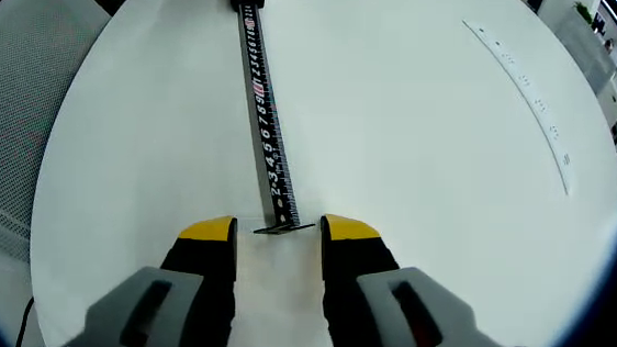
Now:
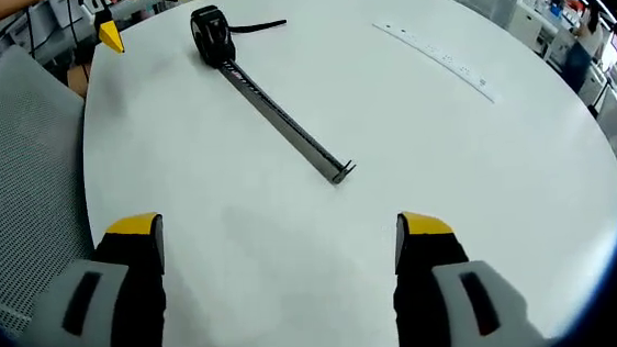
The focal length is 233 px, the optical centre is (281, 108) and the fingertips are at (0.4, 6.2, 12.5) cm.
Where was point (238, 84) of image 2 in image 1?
[244, 34]
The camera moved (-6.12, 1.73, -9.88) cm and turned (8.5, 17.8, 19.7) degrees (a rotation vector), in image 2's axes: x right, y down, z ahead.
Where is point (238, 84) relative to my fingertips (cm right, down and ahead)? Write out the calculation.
Same point in image 1: (244, 34)
Lens distortion: small
Corrected for the turn = (244, 34) rotated by (-8.5, -17.8, -19.7) degrees = (147, 95)
Disparity in x = 147 − 238 = -91 px
Pixels from centre = 147 − 281 = -134 px
Depth = (focal length × move right − pixels from centre × move ahead) / disparity = (233 × (-6.12) − (-134) × (-9.88)) / (-91) = (-1425.96 − 1323.92) / (-91) = -2749.88 / (-91) = 30.2 cm
Right of the camera ≈ -5.7 cm
Down from the camera ≈ -3.2 cm
From the fingertips = (right, down, depth) − fingertips = (-5.7, -3.2, 30.2) − (0.4, 6.2, 12.5) = (-6.1, -9.4, 17.7) cm
Is that point where the fingertips would close? no
